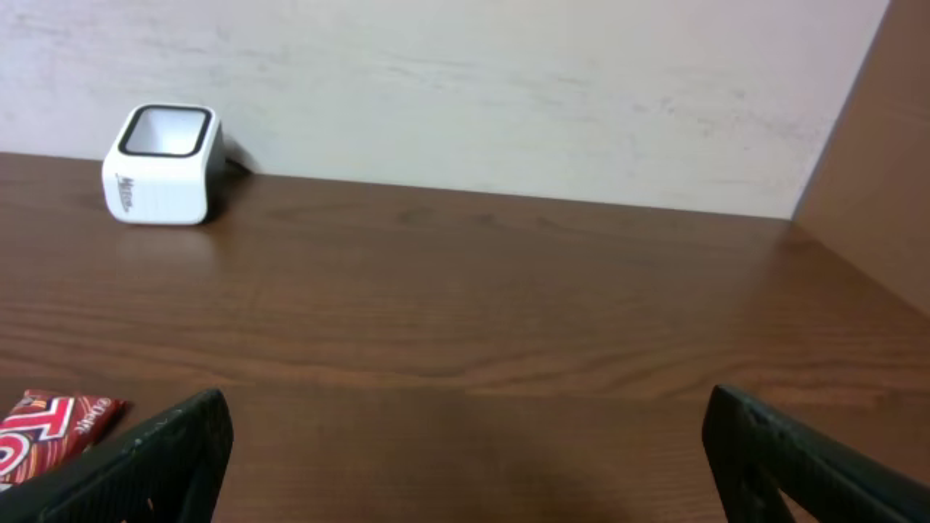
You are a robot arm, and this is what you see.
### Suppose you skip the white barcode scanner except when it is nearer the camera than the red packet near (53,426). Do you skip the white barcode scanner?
Yes.

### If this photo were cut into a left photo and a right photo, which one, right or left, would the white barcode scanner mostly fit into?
Left.

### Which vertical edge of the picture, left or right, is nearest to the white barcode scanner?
Left.

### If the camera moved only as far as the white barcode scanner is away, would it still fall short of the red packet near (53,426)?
No.

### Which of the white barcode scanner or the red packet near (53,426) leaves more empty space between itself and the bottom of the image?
The white barcode scanner.

